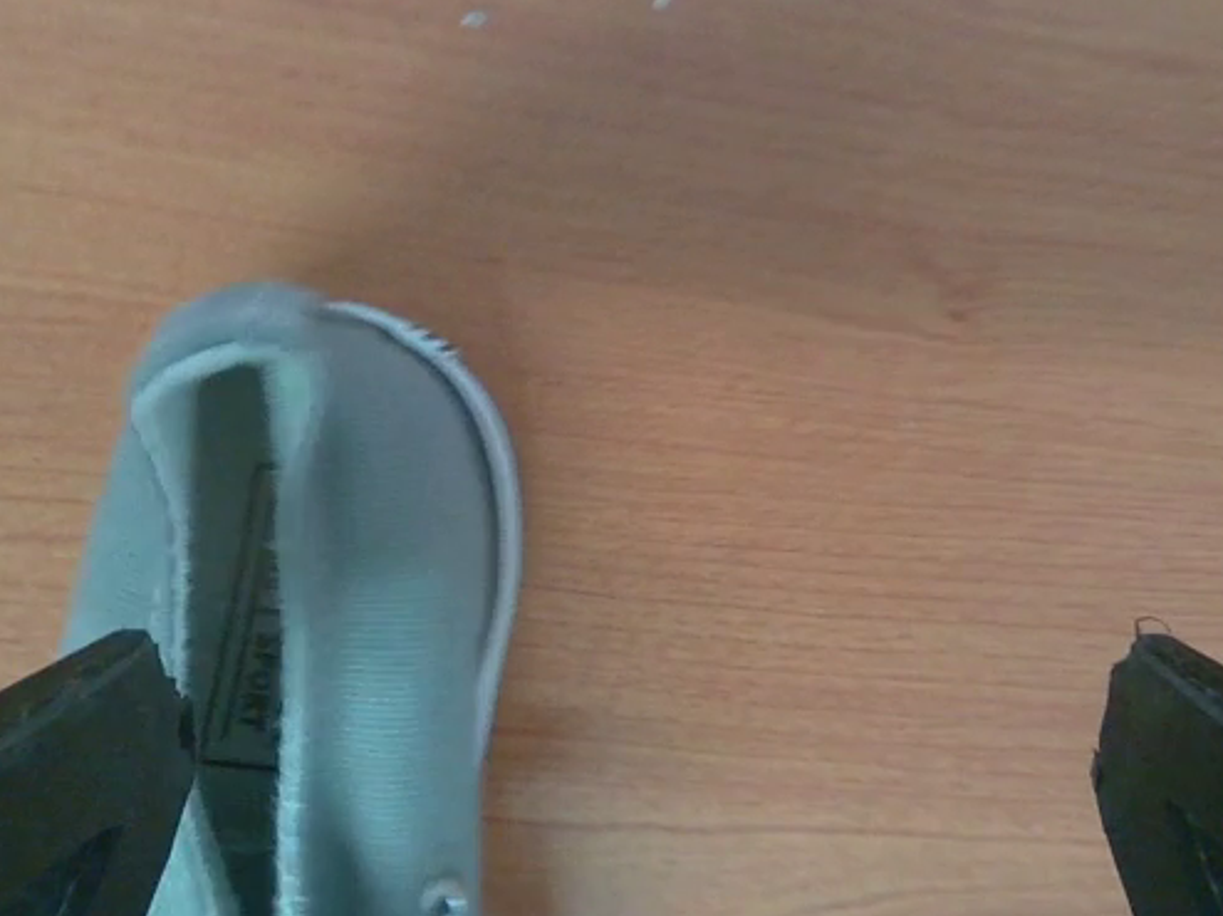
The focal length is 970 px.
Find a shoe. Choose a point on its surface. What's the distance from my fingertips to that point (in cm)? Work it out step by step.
Where the fingertips would meet: at (638, 683), depth ≈ 9.5 cm
Shoe: at (310, 516), depth ≈ 13.5 cm
Forward = object depth - fingertip depth = 13.5 - 9.5 = 4.0 cm
Right of the fingertips ≈ -4.5 cm
Down from the fingertips ≈ -0.9 cm
Total distance = √(forward² + right² + down²) = √(4.0² + (-4.5)² + (-0.9)²) = 6.1 cm
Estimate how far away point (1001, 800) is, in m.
0.176
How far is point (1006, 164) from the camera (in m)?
0.182
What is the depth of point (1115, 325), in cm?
18.1
